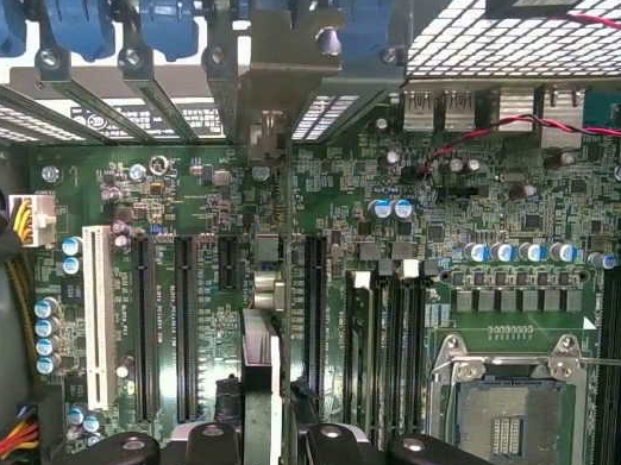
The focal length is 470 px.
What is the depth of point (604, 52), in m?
0.15
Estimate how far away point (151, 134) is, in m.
0.20
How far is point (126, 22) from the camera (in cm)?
10.9
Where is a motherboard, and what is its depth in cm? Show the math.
Position in the image: (434, 299)
Opposite edges: (41, 302), (604, 302)
Size in pixels = 604 - 41 = 563 px
Real size ≈ 27.2 cm
Depth = focal length * real size / size in pixels = 470 * 27.2 / 563 = 22.7 cm
